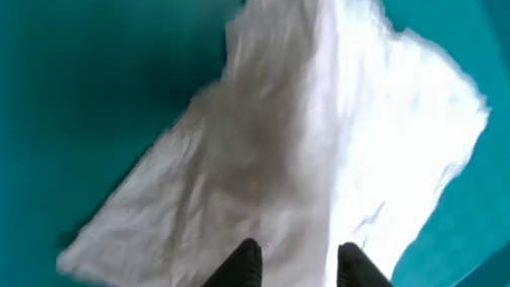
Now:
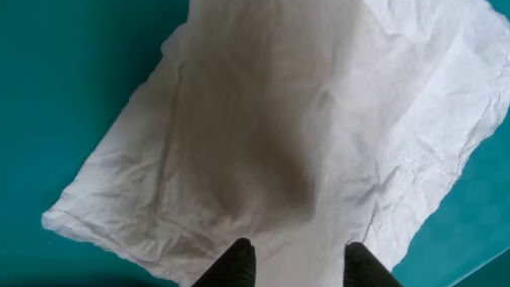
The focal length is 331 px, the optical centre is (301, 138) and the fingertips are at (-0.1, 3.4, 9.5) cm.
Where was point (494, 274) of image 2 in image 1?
out of view
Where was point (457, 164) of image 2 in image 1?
[433, 197]
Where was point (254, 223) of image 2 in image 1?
[264, 256]
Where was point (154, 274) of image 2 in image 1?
out of view
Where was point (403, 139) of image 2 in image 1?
[390, 179]
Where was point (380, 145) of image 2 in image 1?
[372, 183]
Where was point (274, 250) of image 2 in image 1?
out of view
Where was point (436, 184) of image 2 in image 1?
[416, 215]
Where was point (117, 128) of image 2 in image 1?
[139, 170]
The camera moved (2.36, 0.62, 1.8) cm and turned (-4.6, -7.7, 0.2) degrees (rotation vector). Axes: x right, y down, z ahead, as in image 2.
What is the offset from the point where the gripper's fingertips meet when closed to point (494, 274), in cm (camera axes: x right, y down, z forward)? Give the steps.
Match in image 1: out of view, so can't triangulate
Depth ≈ 17.9 cm
Right of the camera ≈ 10.6 cm
Down from the camera ≈ 7.4 cm
Offset = (right, down, depth) - fingertips = (10.6, 7.4, 17.9) - (-0.1, 3.4, 9.5) = (10.7, 4.0, 8.4) cm
Between the fingers? no
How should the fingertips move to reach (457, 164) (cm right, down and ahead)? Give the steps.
Match in image 1: (433, 197)
Lens distortion: small
Without the rotation = (433, 197) rotated by (4.6, 7.7, -0.2) degrees = (486, 172)
Shift in x = 486 - 457 = 29 px
Pixels from centre = 486 - 301 = 185 px
Depth = (focal length * move right - pixels from centre * move ahead) / shift = (331 * 2.36 - 185 * 1.8) / 29 = (781.16 - 333) / 29 = 448.16 / 29 = 15.5 cm
Right of the camera = (x - centre x) * depth / focal length = (457 - 301) * 15.5 / 331 = 7.3 cm
Down from the camera = (y - centre y) * depth / focal length = (164 - 138) * 15.5 / 331 = 1.2 cm
Offset = (right, down, depth) - fingertips = (7.3, 1.2, 15.5) - (-0.1, 3.4, 9.5) = (7.4, -2.2, 6.0) cm
Between the fingers? no
